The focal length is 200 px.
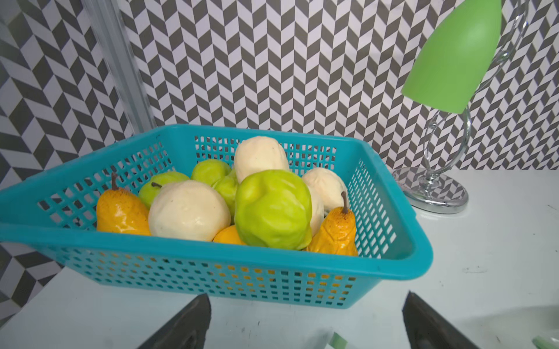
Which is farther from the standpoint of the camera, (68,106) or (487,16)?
(68,106)

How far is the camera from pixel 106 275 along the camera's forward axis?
0.191 metres

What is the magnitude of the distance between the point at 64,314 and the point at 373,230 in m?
0.327

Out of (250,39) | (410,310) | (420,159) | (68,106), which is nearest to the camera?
(410,310)

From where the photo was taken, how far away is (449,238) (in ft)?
0.984

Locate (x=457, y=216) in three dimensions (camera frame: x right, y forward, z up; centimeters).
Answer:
(29.5, 34.5, -5.6)

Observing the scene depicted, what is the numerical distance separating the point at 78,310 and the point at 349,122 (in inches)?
19.77

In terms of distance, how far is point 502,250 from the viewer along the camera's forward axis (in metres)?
0.284

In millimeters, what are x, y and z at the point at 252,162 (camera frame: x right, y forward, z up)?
(-44, 231, 21)

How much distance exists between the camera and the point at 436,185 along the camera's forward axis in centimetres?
38.9

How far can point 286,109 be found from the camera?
0.431 metres

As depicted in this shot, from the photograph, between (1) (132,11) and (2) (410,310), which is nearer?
(2) (410,310)

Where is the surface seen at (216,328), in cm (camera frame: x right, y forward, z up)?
(-7.0, 18.7, -13.2)

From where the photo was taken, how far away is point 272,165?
9.19 inches

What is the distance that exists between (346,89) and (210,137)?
0.974 feet

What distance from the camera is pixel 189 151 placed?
1.171 ft

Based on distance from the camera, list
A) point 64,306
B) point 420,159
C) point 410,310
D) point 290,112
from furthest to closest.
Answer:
1. point 420,159
2. point 290,112
3. point 64,306
4. point 410,310

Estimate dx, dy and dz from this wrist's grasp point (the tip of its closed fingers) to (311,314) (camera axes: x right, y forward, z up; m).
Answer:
(0.021, 0.106, -0.077)

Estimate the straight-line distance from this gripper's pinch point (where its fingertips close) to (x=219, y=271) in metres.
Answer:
0.093

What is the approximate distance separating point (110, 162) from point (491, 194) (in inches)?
26.11

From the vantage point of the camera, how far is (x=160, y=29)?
342 millimetres

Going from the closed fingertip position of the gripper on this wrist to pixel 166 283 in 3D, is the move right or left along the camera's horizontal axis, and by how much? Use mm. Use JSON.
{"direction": "left", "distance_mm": 123}

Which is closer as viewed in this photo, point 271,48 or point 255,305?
point 255,305

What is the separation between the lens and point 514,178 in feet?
1.497

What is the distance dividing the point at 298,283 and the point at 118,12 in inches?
18.41

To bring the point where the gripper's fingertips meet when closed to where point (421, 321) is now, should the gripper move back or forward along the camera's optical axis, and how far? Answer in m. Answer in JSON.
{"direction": "back", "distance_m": 0.021}

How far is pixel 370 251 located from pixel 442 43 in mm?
239
